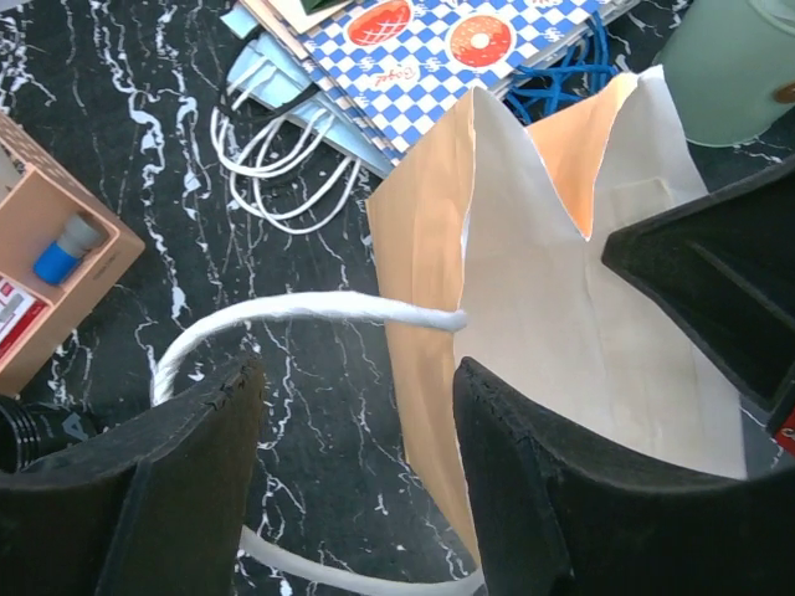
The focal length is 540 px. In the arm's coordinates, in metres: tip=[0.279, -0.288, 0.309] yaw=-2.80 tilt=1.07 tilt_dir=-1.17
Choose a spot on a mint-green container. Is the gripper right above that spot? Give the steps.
Mint-green container: pixel (754, 50)
Going straight down, the gripper lands at: (401, 391)
Offset right in the picture ≈ 0.228 m
Offset up in the picture ≈ 0.205 m
Picture right, in the arm's axes = (cos(yaw), sin(yaw)) = (cos(-2.80), sin(-2.80)) = (-0.942, -0.335)
Picture up, in the arm's axes = (-sin(yaw), cos(yaw)) = (0.335, -0.942)
Move = offset right × picture right + offset up × picture up = 0.228 × (-0.942, -0.335) + 0.205 × (0.335, -0.942) = (-0.146, -0.269) m
New position = tip + move = (0.279, -0.288) + (-0.146, -0.269) = (0.133, -0.557) m
Distance to move = √((-0.146)² + (-0.269)²) = 0.306 m
Lined up (within 0.02 m)? 0.306 ≥ 0.02, so no
